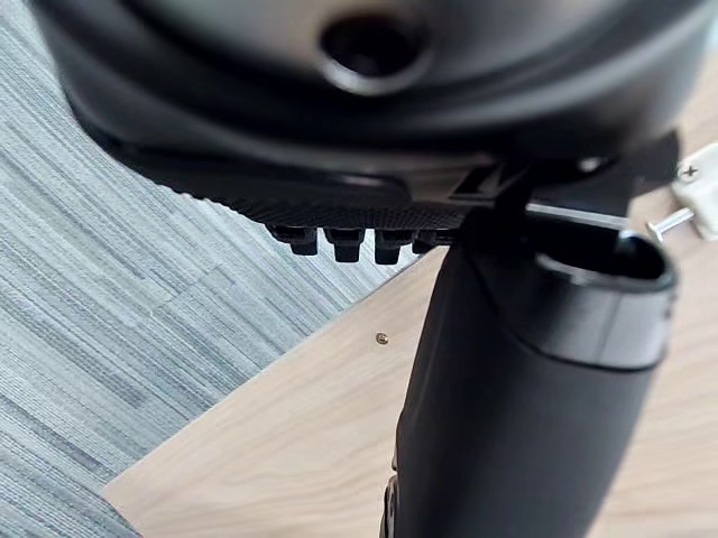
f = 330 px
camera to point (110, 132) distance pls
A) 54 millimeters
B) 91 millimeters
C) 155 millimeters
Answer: A
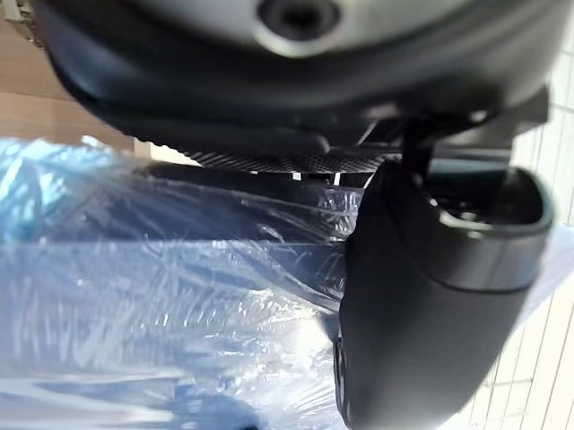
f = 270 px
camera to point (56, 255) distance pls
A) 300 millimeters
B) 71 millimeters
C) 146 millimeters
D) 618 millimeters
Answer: B
